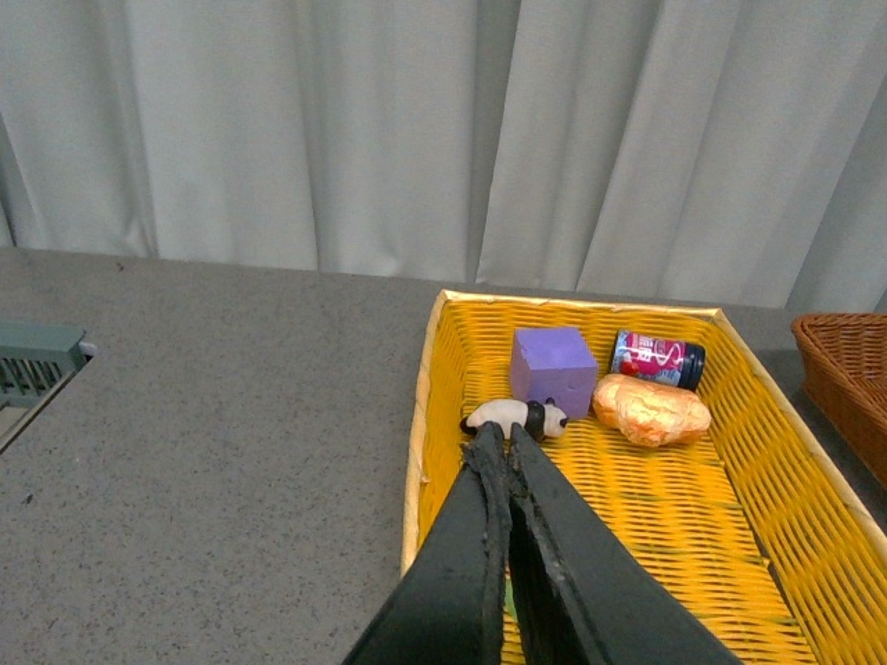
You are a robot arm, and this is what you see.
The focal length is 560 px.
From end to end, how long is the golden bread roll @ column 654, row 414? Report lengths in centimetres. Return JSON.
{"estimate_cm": 9.1}
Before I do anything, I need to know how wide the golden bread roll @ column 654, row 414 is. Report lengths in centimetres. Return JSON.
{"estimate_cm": 5.2}
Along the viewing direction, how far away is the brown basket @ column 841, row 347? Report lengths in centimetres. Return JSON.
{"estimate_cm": 55.6}
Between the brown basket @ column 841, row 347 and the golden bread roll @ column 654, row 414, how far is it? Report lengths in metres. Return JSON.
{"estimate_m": 0.273}
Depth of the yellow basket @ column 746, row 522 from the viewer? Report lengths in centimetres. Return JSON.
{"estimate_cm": 41.2}
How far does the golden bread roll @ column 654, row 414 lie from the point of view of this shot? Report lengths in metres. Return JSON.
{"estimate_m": 0.434}
